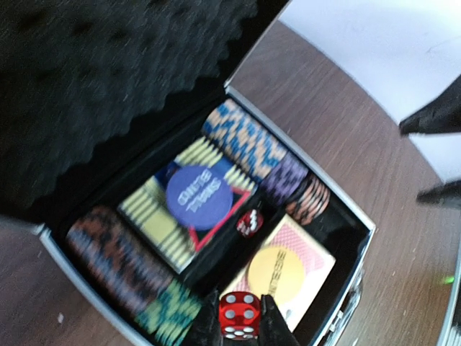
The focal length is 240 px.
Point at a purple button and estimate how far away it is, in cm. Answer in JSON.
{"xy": [199, 194], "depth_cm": 16.6}
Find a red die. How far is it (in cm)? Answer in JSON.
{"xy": [239, 306], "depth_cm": 8.2}
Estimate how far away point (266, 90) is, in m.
0.288
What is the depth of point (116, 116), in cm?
13.4
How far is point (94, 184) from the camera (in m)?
0.144
